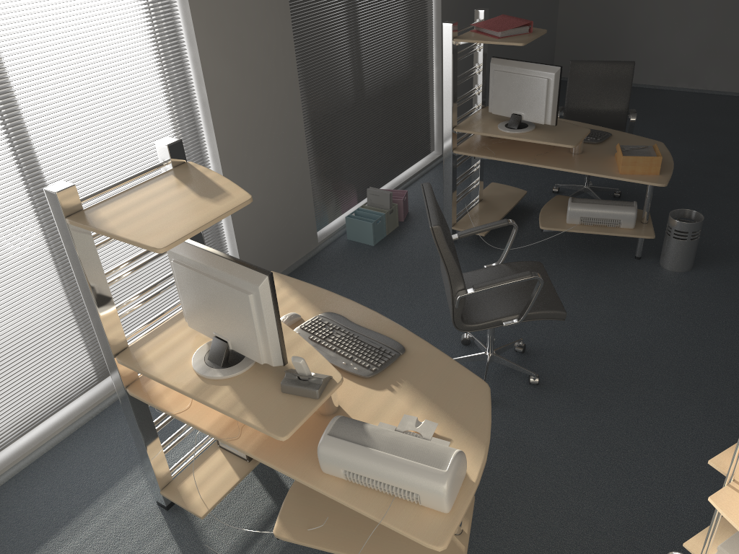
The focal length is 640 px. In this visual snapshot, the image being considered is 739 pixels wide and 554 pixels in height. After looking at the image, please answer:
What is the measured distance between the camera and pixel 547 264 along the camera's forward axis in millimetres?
4471

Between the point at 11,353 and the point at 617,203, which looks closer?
the point at 11,353

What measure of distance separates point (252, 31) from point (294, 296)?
1.76 metres

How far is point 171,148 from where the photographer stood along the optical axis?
2405mm

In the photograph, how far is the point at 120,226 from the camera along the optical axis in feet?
6.63

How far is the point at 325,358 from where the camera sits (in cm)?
232

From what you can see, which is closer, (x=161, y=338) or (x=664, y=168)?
(x=161, y=338)

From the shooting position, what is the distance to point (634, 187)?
214 inches

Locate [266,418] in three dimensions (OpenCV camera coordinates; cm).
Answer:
(-33, 46, 208)

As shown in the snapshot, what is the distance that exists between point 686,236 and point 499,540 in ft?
8.86

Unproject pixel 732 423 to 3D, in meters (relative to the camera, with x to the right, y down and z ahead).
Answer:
(1.77, 0.71, 3.11)

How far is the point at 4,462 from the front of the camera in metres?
3.14

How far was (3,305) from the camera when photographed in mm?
2973

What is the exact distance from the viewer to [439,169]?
604 cm

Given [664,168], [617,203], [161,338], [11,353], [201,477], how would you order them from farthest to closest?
[617,203] → [664,168] → [11,353] → [201,477] → [161,338]

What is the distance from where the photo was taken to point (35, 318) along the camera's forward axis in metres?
3.12

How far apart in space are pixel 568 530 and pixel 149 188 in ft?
7.05

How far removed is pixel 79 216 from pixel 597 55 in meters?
7.43

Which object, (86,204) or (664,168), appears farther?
(664,168)

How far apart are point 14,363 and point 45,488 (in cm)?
61

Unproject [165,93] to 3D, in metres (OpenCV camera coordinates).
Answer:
(-1.14, -1.03, 3.58)

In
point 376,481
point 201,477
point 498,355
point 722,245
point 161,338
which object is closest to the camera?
point 376,481

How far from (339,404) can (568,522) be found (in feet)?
3.81
